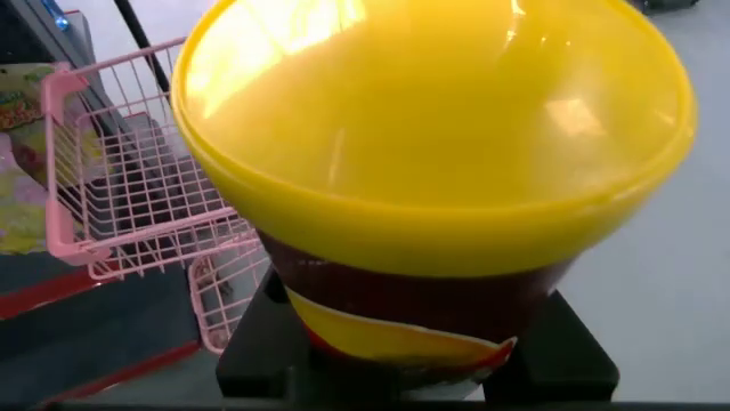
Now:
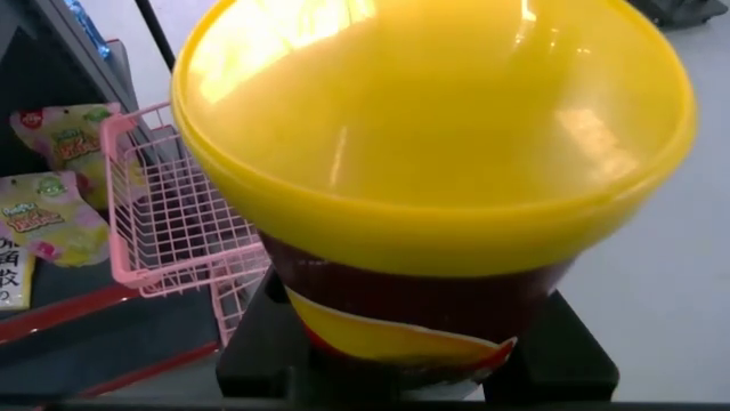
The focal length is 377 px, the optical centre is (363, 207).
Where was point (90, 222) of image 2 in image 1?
[34, 198]
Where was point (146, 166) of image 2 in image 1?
[104, 136]
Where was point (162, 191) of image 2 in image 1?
[122, 163]
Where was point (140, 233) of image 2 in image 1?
[94, 208]
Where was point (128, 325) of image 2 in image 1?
[98, 325]
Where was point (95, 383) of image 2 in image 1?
[60, 389]
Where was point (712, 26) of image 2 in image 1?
[699, 8]
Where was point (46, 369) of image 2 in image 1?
[2, 377]
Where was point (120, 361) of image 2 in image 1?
[89, 364]
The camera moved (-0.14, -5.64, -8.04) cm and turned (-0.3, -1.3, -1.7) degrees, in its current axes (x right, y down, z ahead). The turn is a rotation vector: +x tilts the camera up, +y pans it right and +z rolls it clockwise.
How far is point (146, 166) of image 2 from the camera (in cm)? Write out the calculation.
Match in image 1: (104, 136)
Lens distortion: small
With the camera's turn undone = (104, 136) rotated by (0.3, 1.3, 1.7) degrees = (118, 128)
Parallax in y = 128 − 166 = -38 px
Pixels from centre = 128 − 207 = -79 px
Depth = (focal length × move down − pixels from centre × move ahead) ÷ parallax = (377 × (-5.64) − (-79) × (-8.04)) ÷ (-38) = (-2126.28 − 635.16) ÷ (-38) = -2761.44 ÷ (-38) = 72.7 cm
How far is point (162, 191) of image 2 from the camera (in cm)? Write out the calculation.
Match in image 1: (122, 163)
Lens distortion: small
With the camera's turn undone = (122, 163) rotated by (0.3, 1.3, 1.7) degrees = (135, 155)
Parallax in y = 155 − 191 = -36 px
Pixels from centre = 155 − 207 = -52 px
Depth = (focal length × move down − pixels from centre × move ahead) ÷ parallax = (377 × (-5.64) − (-52) × (-8.04)) ÷ (-36) = (-2126.28 − 418.08) ÷ (-36) = -2544.36 ÷ (-36) = 70.7 cm
